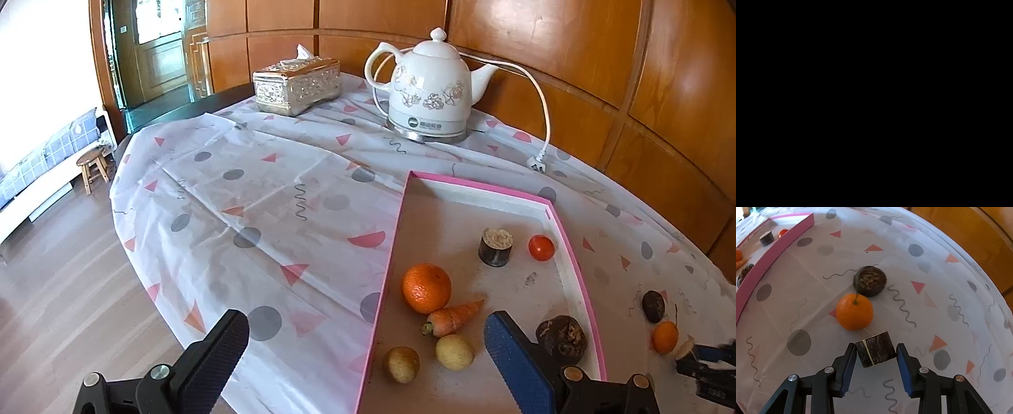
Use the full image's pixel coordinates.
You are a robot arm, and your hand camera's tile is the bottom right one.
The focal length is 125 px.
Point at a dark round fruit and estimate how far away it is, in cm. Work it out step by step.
Pixel: (869, 281)
Edge pixels: (853, 276), (885, 286)
Size in pixels = √((885 - 853)² + (286 - 276)²) = 34 px
Physical size ≈ 4.2 cm
Depth = focal length × physical size / size in pixels = 125 × 4.2 / 34 = 15.4 cm
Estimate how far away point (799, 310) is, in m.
0.136
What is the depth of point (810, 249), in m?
0.177
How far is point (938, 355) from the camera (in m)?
0.152
